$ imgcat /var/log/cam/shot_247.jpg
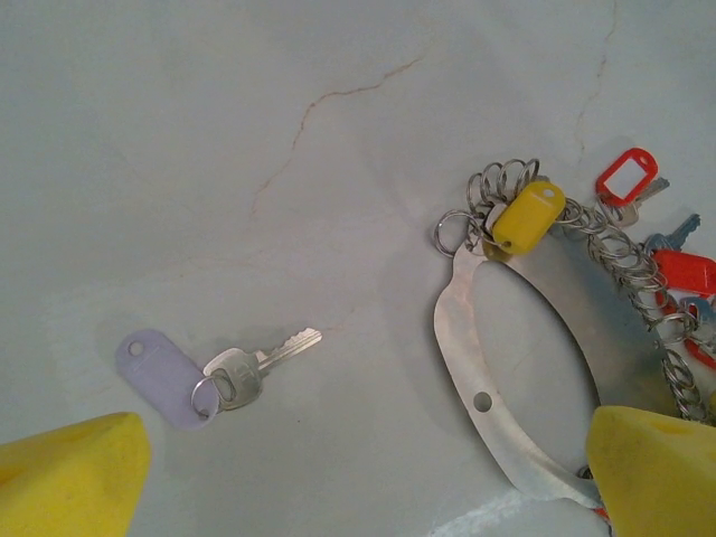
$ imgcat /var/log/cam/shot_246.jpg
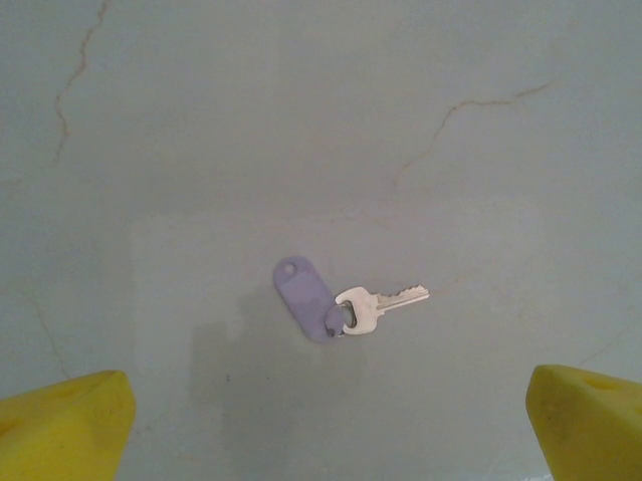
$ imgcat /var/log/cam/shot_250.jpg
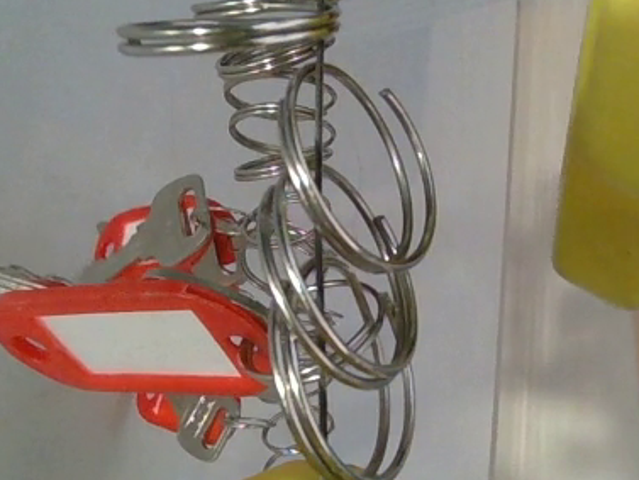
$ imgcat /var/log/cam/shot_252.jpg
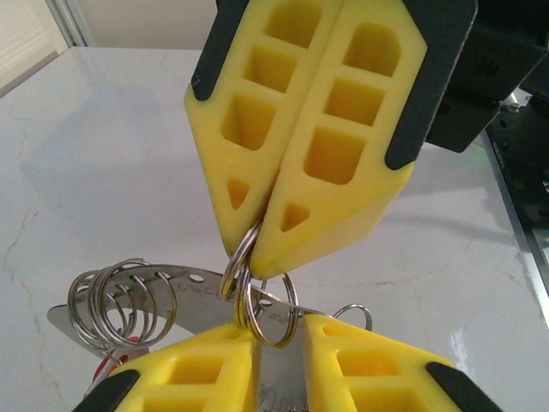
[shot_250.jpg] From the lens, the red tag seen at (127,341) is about five inches away.
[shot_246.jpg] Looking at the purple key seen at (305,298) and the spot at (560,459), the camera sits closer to the spot at (560,459).
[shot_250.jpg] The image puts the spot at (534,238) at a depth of twenty-eight inches.
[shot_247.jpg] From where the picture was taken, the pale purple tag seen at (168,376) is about seven inches away.
